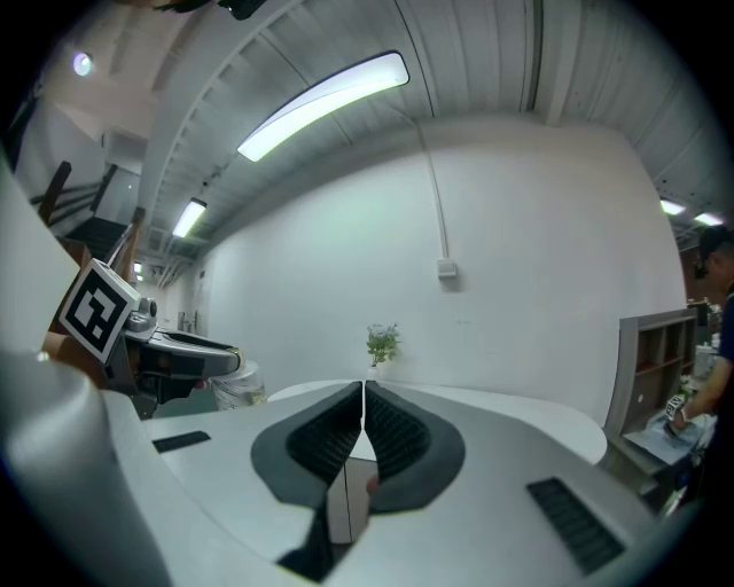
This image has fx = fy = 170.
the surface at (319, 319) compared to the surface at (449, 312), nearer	surface at (449, 312)
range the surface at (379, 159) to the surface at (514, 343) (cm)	138
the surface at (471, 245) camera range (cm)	75
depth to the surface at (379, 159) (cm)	106
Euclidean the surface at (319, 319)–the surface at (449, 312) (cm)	77
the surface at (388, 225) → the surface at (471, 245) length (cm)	47
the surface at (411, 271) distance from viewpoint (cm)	88
